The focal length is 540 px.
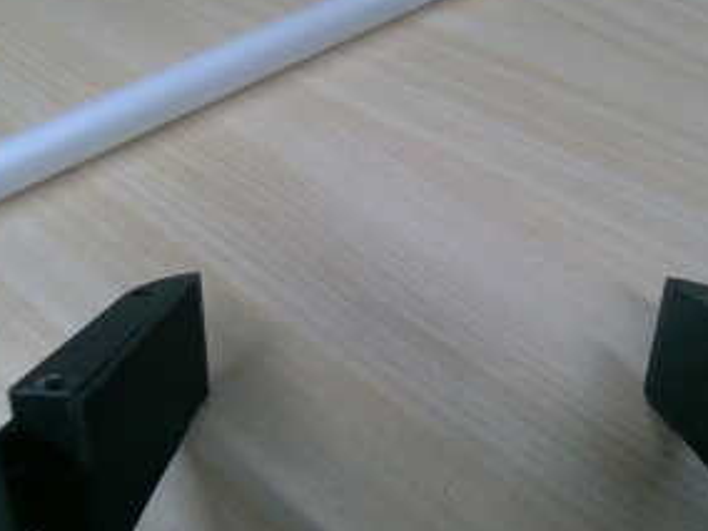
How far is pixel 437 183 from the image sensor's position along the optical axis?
12.3 centimetres

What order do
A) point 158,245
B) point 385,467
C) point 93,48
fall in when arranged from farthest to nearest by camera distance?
point 93,48 > point 158,245 > point 385,467

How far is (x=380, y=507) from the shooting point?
91mm

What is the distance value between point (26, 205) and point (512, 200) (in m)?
0.11

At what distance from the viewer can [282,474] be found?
9.4 centimetres

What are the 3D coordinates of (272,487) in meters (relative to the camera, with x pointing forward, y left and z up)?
(0.093, 0.014, -0.038)

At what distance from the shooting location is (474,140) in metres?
0.13

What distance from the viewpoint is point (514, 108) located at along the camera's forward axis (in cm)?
13.3

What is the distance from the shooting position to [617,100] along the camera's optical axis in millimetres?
134

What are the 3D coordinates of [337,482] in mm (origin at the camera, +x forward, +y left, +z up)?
(93, 3, -37)

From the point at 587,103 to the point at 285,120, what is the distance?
0.248 ft

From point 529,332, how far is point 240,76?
0.301ft

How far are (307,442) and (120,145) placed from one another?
8.4 centimetres

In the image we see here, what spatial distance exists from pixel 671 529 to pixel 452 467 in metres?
0.04

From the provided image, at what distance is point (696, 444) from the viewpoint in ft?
0.25

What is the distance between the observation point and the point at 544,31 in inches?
5.76

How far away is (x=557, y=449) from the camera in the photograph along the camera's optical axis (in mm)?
94

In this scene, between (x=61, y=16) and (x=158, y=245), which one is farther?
(x=61, y=16)

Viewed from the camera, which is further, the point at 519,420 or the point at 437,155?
the point at 437,155

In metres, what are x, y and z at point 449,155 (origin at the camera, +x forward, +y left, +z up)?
(0.126, -0.023, 0.026)

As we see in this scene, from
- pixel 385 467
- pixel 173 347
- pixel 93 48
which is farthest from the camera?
pixel 93 48

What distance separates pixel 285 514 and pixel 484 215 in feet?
0.23

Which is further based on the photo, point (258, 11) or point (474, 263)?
point (258, 11)
